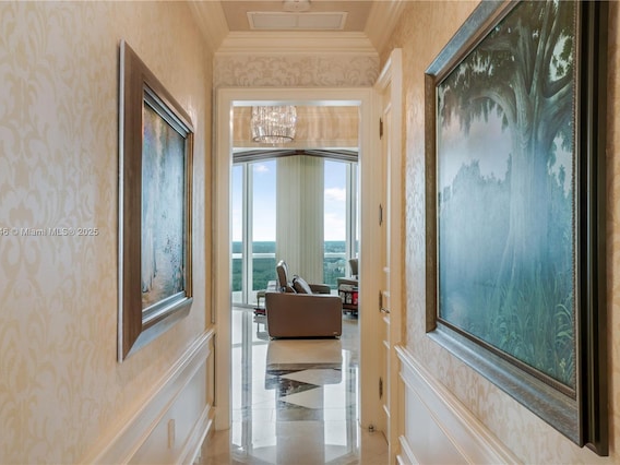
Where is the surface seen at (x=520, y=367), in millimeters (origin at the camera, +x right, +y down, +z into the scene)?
(525, 337, 1145)

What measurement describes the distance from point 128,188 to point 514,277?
117 cm

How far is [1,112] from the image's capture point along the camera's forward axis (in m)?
0.84

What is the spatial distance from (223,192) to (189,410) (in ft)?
4.52

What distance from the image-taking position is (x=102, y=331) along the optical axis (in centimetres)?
130

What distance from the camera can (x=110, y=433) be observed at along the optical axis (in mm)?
1366

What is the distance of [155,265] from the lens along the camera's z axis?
1790 mm

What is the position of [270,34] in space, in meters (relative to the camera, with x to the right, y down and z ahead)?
(-0.26, -1.29, 2.98)

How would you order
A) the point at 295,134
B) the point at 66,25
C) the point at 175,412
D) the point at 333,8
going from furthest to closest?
the point at 295,134 > the point at 333,8 > the point at 175,412 > the point at 66,25

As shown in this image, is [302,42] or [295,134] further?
[295,134]

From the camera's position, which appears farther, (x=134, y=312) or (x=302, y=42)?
(x=302, y=42)

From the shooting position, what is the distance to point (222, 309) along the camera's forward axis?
3064mm

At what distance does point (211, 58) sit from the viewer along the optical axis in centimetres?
299

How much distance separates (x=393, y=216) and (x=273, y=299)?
3635 millimetres

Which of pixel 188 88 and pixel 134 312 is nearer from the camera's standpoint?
pixel 134 312

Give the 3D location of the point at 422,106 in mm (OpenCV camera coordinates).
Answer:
(493, -551, 1998)

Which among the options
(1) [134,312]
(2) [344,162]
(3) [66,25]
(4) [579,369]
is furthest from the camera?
(2) [344,162]

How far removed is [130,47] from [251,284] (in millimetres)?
7382

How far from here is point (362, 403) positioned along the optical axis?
10.3 ft

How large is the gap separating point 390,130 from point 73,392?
2145 mm

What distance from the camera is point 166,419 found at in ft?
6.59

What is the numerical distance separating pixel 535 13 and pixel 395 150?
4.66 feet

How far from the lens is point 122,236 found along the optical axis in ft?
4.70
